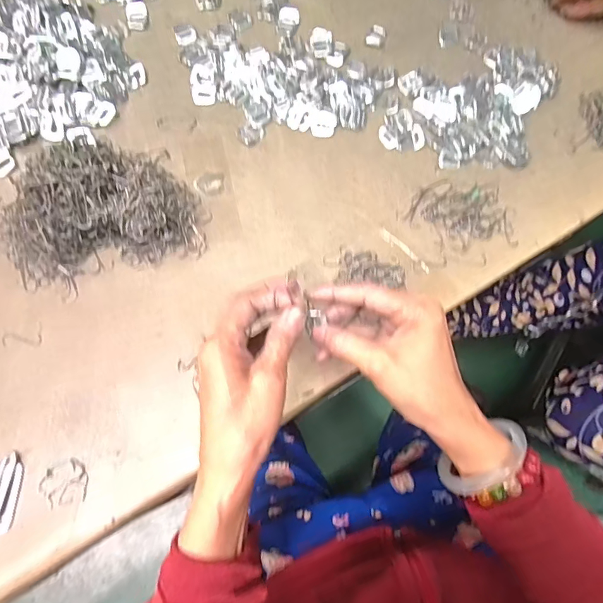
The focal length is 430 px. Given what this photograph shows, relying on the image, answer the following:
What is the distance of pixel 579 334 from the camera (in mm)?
1049

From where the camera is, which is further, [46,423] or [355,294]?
[46,423]

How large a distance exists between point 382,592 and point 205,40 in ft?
2.015

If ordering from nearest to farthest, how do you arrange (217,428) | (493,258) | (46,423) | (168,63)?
(217,428) < (46,423) < (493,258) < (168,63)

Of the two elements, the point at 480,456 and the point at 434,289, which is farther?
the point at 434,289

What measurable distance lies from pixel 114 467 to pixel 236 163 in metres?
0.334

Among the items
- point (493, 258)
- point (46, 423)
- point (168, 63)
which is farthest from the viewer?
point (168, 63)

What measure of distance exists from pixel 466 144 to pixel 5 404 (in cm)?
54.8

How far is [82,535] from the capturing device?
0.370 metres

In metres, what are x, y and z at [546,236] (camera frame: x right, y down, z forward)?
(0.267, -0.071, 0.473)

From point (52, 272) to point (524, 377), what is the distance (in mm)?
1103

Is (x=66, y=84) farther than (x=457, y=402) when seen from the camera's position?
Yes

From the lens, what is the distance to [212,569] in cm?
25.0

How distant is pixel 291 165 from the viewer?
49.3cm

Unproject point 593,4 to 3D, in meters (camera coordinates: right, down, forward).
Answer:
(0.364, -0.371, 0.542)

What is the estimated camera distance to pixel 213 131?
1.649ft

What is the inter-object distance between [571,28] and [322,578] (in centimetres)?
70.4

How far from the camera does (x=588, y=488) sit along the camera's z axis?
112.0 centimetres

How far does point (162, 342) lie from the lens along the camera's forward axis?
422mm

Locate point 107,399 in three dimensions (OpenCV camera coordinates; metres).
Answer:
(-0.181, 0.092, 0.404)

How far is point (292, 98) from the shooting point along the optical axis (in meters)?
0.509

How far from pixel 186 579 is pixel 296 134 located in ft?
1.453

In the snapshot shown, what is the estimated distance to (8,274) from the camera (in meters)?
0.443
